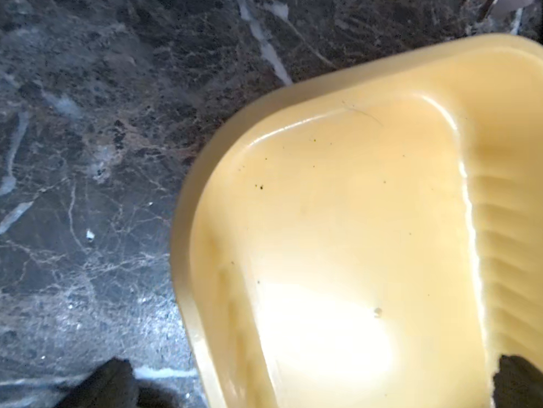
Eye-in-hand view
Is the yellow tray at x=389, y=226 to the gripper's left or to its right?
right
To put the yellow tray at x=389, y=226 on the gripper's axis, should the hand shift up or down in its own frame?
down
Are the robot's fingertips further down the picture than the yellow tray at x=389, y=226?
yes
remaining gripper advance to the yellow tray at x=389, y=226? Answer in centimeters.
9.9
